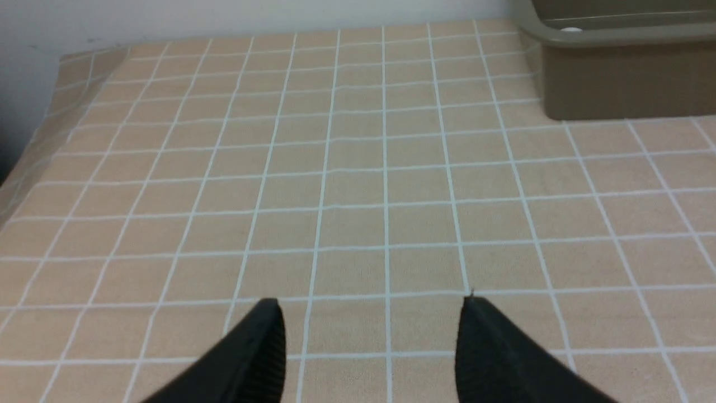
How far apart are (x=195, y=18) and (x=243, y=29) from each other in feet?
0.18

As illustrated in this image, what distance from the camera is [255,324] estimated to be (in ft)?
0.33

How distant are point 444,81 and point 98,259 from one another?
1.053 ft

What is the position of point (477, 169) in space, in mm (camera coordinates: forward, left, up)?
(378, -88, 29)

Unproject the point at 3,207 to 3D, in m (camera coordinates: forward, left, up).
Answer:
(0.402, 0.283, 0.001)

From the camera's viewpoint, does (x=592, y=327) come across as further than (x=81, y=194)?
No

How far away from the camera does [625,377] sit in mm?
258

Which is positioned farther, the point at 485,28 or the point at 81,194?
the point at 485,28

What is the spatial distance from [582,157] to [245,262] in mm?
255

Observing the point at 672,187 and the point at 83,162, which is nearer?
the point at 672,187

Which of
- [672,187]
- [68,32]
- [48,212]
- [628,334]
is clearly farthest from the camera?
[68,32]

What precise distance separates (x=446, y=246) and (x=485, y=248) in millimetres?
25

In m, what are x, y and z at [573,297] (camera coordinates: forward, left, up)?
(0.294, -0.123, -0.052)

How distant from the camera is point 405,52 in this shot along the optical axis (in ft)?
1.67

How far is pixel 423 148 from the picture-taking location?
402mm

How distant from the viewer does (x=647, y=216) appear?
33.1 centimetres

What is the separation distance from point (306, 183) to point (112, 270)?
0.480ft

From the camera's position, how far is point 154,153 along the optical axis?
431 mm

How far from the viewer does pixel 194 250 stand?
1.143 ft

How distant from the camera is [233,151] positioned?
0.42m

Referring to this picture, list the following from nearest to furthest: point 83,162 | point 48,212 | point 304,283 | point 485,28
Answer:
point 304,283, point 48,212, point 83,162, point 485,28

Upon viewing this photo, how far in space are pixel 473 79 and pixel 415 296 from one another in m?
0.24

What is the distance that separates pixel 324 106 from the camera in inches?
17.97
